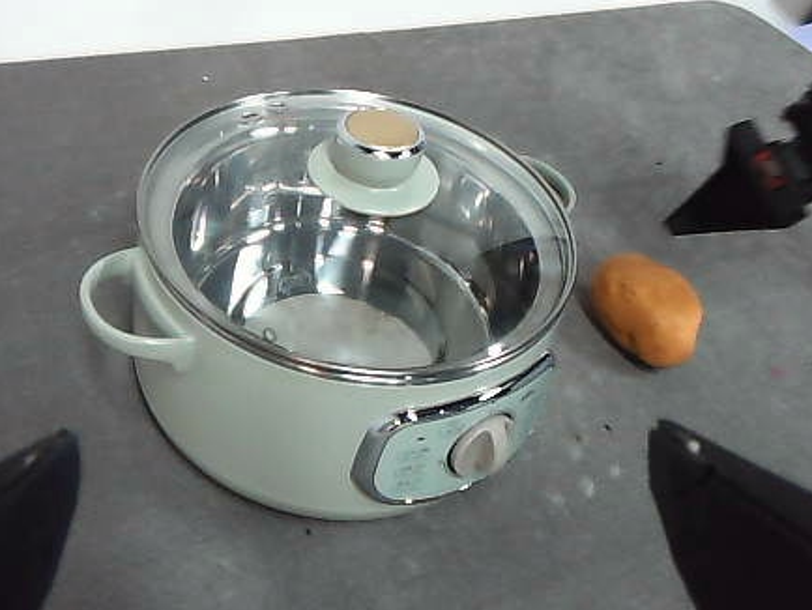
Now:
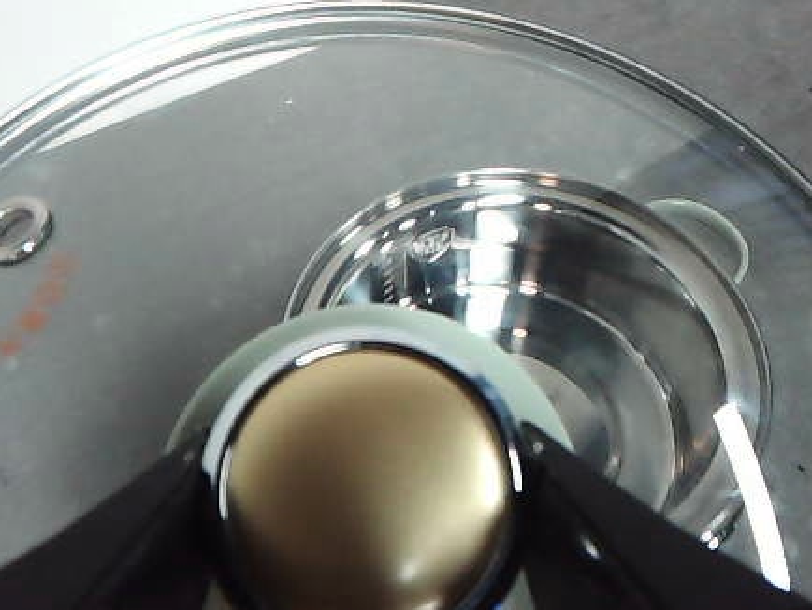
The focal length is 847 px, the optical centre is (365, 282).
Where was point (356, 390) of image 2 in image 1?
moved
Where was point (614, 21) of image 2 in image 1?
[505, 86]
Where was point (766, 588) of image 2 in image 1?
on the gripper
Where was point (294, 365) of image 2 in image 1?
moved
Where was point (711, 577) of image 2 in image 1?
on the gripper
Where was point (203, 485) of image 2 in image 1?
on the gripper
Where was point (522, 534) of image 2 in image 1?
on the gripper
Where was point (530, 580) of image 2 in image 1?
on the gripper
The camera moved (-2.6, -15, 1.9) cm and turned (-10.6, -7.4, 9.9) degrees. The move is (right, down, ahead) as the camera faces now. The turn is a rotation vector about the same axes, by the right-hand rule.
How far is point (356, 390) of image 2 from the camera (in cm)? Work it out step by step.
Same point in image 1: it moved, so can't triangulate
Depth by eye ≈ 11.0 cm
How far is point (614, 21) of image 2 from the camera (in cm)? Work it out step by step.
Same point in image 1: (505, 86)
Lens distortion: small
With the camera's turn undone = (505, 86) rotated by (10.6, 7.4, -9.9) degrees = (580, -131)
Parallax in y = -131 - 21 = -152 px
Pixels from centre = -131 - 282 = -413 px
Depth = (focal length * move down - pixels from centre * move ahead) / parallax = (847 * (-15) - (-413) * 1.9) / (-152) = (-12705 - (-784.7)) / (-152) = -11920.3 / (-152) = 78.4 cm
